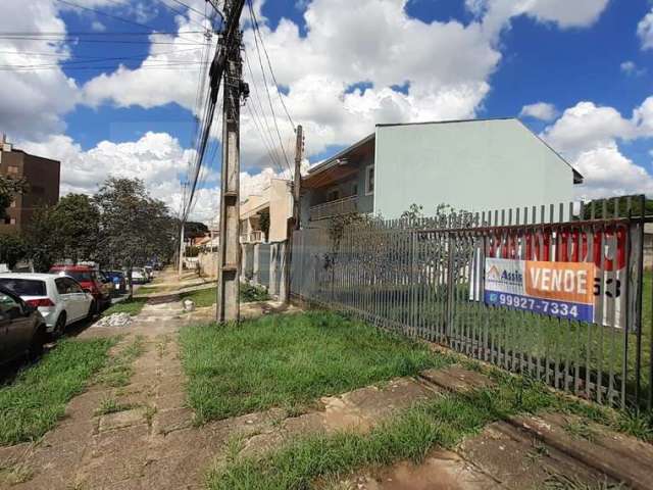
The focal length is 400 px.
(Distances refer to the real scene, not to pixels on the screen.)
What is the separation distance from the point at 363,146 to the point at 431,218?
1243 cm

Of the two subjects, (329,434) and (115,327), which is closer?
(329,434)

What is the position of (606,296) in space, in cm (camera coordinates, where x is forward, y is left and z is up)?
(405, -286, -53)

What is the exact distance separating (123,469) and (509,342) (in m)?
4.44

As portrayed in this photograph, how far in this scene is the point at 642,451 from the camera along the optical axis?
3.26 metres

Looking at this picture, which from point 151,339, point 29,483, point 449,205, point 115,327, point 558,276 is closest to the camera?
point 29,483

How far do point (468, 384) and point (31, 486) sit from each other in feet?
14.2

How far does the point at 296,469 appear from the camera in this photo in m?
2.98

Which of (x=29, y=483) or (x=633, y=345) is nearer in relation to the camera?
(x=29, y=483)

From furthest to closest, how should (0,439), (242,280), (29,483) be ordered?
1. (242,280)
2. (0,439)
3. (29,483)

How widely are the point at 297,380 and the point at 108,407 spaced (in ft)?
6.92

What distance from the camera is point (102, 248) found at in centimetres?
1642

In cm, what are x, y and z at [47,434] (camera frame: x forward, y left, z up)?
(380, 267, -181)

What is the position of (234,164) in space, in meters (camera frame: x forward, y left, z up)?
(8.86, 2.06, 1.79)

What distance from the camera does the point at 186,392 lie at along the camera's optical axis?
4805 mm

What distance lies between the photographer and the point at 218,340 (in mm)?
7242

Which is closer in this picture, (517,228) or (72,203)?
(517,228)

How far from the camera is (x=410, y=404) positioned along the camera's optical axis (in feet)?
14.0

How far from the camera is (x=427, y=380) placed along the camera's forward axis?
196 inches

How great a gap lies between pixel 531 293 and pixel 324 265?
657 centimetres

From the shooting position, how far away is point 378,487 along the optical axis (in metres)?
2.86

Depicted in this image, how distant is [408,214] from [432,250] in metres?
2.93

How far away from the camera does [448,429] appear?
360cm
